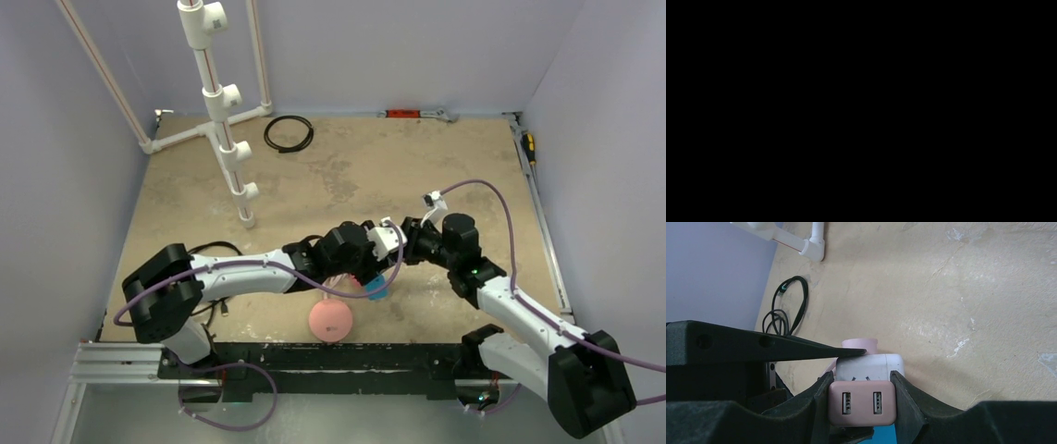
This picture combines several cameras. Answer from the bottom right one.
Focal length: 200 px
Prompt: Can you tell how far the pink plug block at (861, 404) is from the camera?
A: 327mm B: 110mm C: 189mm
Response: B

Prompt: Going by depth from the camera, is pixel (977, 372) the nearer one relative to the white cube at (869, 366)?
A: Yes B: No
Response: B

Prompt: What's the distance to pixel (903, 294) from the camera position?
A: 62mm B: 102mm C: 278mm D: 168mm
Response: C

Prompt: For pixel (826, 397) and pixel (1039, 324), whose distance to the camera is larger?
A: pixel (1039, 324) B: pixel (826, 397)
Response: A

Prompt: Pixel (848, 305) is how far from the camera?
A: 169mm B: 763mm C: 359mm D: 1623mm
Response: C

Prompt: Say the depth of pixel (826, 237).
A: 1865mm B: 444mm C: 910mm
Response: B

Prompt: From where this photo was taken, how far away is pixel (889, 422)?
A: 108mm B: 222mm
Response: A

